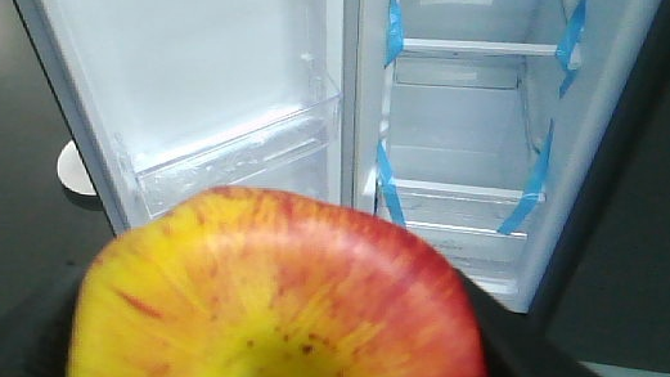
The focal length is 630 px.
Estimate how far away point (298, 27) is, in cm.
77.9
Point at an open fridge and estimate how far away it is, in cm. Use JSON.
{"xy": [473, 110], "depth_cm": 142.2}
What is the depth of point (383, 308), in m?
0.089
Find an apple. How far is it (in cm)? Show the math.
Pixel: (274, 341)
Edge pixels: (72, 334), (479, 334)
Apparent size = 479 − 72 = 407 px
Actual size ≈ 5.7 cm
Distance from the camera = focal length × actual size ÷ apparent size = 630 × 5.7 ÷ 407 = 8.8 cm
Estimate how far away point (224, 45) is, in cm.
74.8
